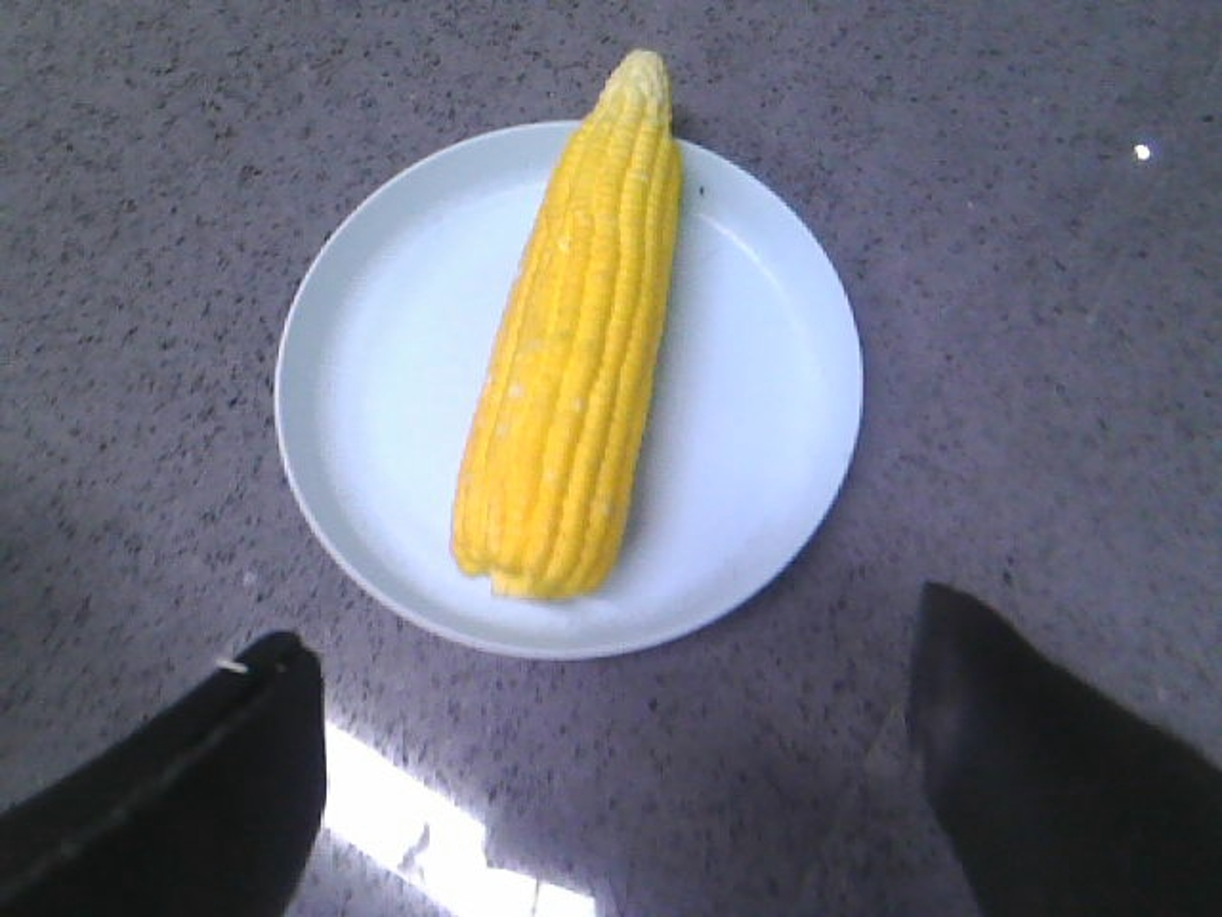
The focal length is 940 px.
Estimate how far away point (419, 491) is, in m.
0.305
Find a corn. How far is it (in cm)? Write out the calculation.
Location: (569, 365)
Opposite edges: (507, 308), (661, 340)
Apparent size = √((661 - 507)² + (340 - 308)²) = 157 px
Real size ≈ 4.7 cm
Distance = focal length · real size / apparent size = 940 · 4.7 / 157 = 28.1 cm
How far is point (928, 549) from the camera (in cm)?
29.8
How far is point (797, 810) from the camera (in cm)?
27.5
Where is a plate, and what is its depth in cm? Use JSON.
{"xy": [373, 365], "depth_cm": 31.8}
